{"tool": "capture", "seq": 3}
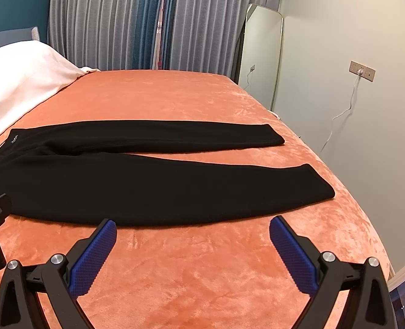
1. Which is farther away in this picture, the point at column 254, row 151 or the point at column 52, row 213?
The point at column 254, row 151 lies farther out.
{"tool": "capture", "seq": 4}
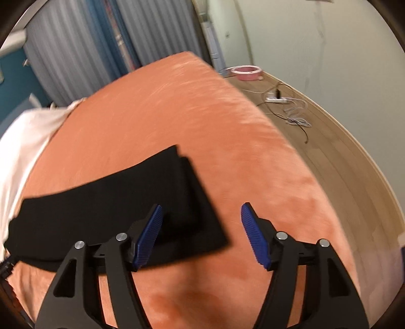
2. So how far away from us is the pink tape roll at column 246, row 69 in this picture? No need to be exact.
Estimated at 1.53 meters.
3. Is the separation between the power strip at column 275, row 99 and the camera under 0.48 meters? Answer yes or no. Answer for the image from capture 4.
No.
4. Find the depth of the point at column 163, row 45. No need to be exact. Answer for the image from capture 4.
1.31 meters from the camera.
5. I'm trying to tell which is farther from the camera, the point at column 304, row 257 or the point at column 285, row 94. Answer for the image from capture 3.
I'd go with the point at column 285, row 94.
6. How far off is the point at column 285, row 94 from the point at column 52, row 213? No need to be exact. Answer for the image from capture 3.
roughly 2.05 meters
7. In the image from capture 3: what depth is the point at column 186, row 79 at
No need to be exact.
It's roughly 1.16 meters from the lens.
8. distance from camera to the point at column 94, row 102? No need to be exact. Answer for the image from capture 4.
Roughly 0.92 meters from the viewpoint.
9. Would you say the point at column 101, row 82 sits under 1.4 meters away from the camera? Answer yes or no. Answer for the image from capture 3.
Yes.
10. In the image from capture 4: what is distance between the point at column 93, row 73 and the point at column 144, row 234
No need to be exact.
Close to 2.15 meters.
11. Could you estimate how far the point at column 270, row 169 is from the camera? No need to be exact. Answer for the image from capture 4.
Roughly 0.18 meters from the viewpoint.
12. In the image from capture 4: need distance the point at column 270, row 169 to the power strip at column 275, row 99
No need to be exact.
I get 1.18 meters.
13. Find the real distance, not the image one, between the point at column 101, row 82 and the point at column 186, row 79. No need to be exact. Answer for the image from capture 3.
The distance is about 0.57 meters.
